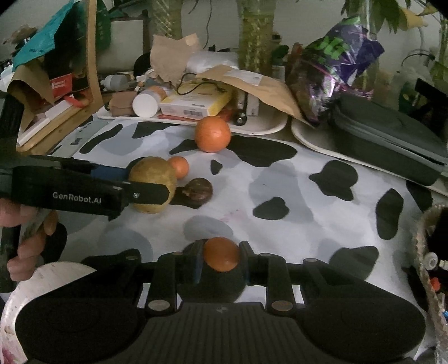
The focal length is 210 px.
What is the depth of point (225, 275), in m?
0.18
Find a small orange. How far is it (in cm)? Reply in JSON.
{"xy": [212, 134], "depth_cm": 26.7}
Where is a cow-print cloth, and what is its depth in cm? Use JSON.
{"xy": [297, 202], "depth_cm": 22.0}
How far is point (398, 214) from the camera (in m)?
0.19
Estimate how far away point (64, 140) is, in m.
0.37
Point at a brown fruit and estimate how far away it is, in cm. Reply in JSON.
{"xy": [221, 253], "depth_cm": 13.2}
